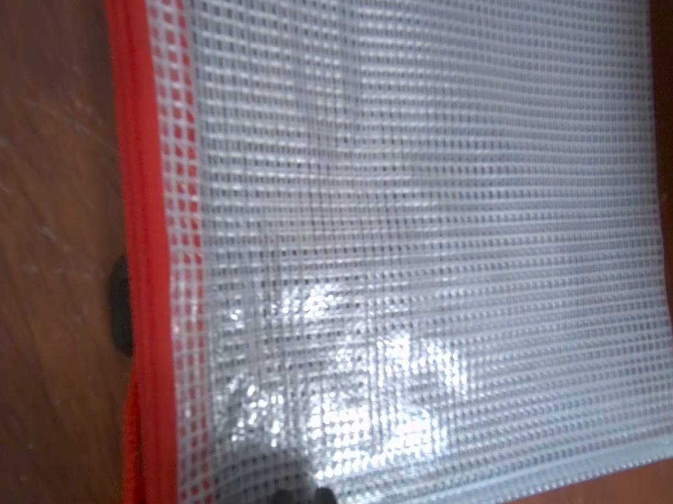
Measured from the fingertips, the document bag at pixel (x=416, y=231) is 2.7 in away.
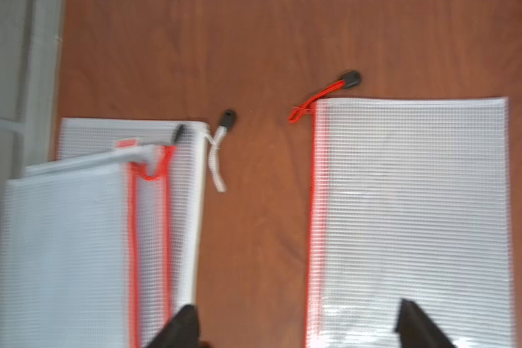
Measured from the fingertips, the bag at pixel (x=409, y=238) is 7.4 in away.
